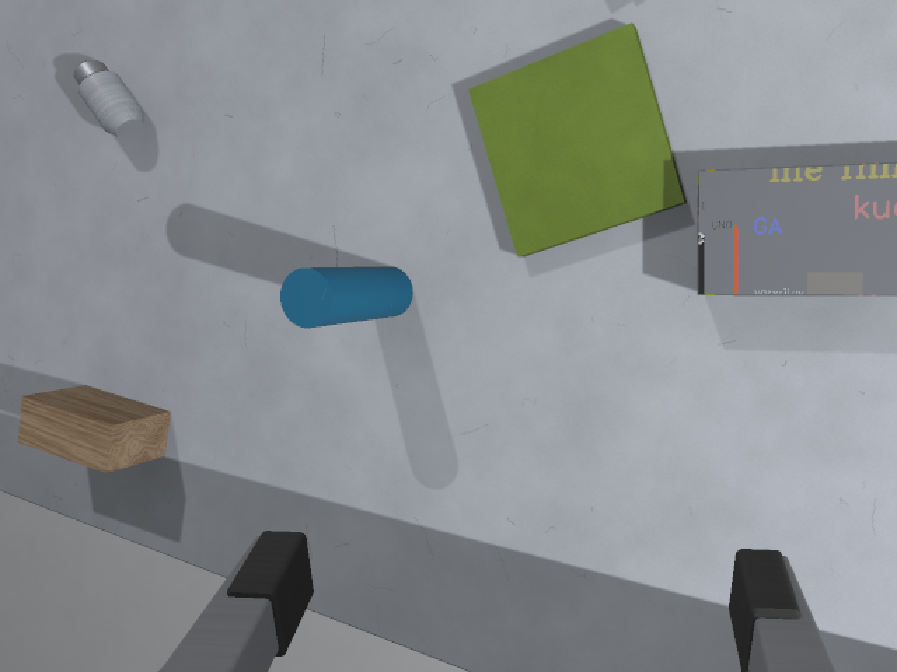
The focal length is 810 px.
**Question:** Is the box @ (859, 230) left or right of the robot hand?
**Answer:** right

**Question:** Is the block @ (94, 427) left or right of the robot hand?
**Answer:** left

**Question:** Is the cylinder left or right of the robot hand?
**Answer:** left

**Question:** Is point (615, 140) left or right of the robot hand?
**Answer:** right

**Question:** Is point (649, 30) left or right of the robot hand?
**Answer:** right

